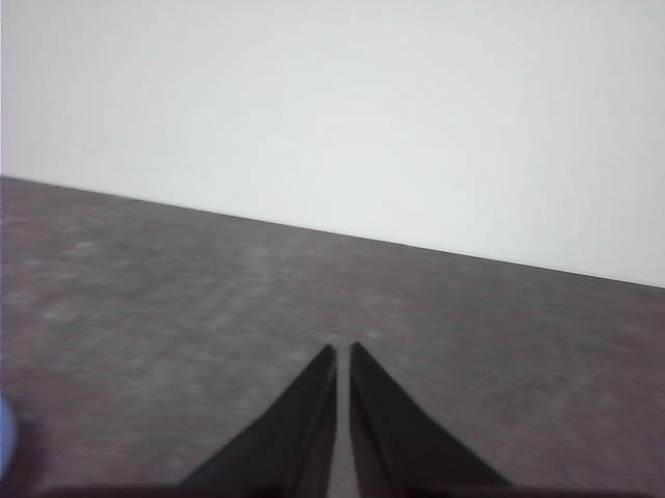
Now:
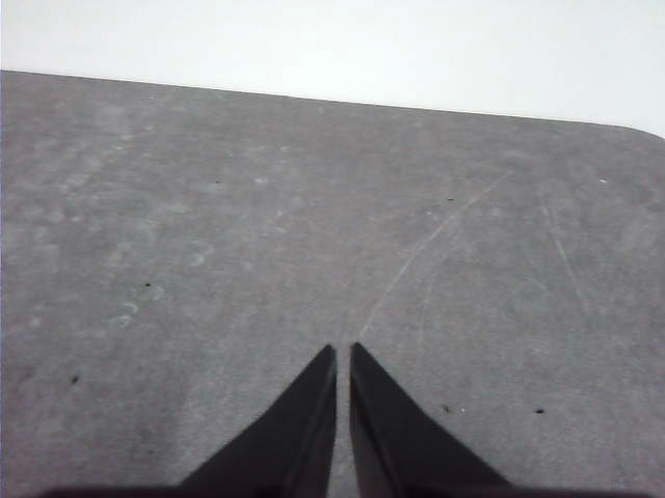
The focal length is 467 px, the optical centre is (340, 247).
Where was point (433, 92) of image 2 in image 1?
[546, 253]
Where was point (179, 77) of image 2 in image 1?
[312, 222]
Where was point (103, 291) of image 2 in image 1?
hidden
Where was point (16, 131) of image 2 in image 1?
[181, 266]
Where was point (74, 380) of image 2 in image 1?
out of view
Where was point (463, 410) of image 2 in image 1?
out of view
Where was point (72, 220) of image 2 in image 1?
[216, 360]
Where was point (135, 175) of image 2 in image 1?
[269, 319]
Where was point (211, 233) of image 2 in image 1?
hidden
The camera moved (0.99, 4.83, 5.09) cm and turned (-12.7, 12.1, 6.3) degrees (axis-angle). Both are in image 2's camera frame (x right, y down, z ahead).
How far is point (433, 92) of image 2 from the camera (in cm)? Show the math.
Match in image 1: (546, 253)
Lens distortion: small
Without the rotation = (546, 253) rotated by (12.7, -12.1, -6.3) degrees = (434, 134)
Parallax in y = 134 - 92 = 42 px
Pixels from centre = 134 - 247 = -113 px
Depth = (focal length * move down - pixels from centre * move ahead) / parallax = (467 * 4.83 - (-113) * 5.09) / 42 = (2255.61 - (-575.17)) / 42 = 2830.78 / 42 = 67.4 cm
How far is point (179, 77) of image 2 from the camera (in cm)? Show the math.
Match in image 1: (312, 222)
Lens distortion: small
Without the rotation = (312, 222) rotated by (12.7, -12.1, -6.3) degrees = (198, 121)
Parallax in y = 121 - 77 = 44 px
Pixels from centre = 121 - 247 = -126 px
Depth = (focal length * move down - pixels from centre * move ahead) / parallax = (467 * 4.83 - (-126) * 5.09) / 44 = (2255.61 - (-641.34)) / 44 = 2896.95 / 44 = 65.8 cm
